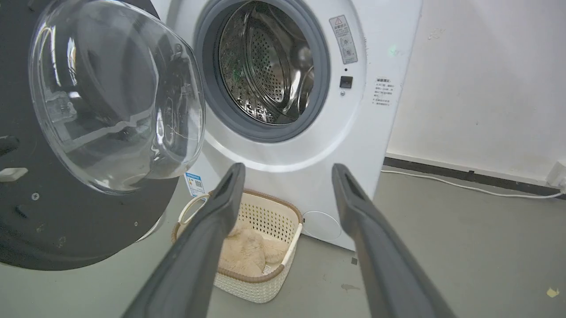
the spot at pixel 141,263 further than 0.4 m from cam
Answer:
Yes
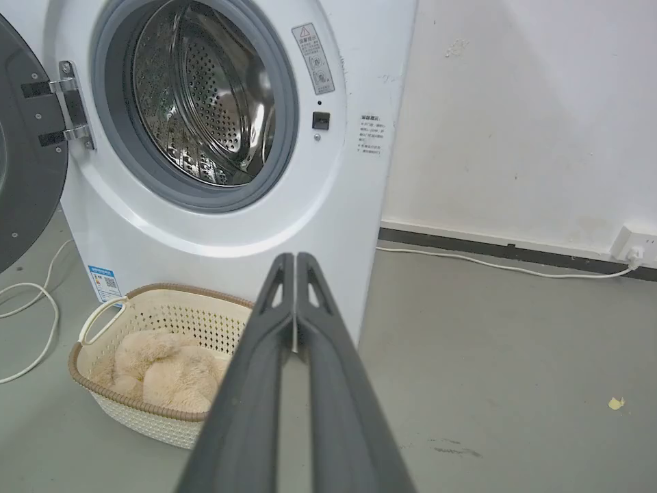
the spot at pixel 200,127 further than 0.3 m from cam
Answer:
Yes
